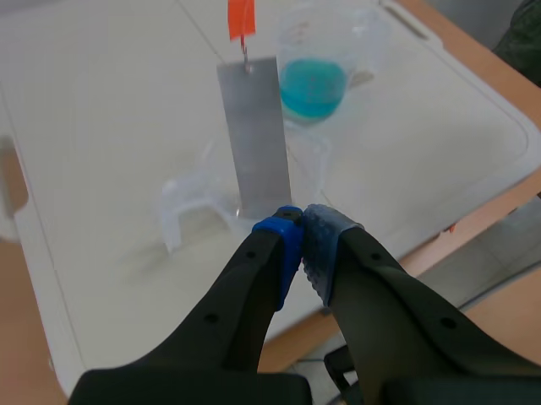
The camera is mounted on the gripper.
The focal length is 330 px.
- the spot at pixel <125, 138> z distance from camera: 36.5 cm
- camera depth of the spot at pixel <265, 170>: 28.7 cm
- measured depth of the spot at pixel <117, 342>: 26.8 cm
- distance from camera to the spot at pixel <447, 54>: 44.7 cm
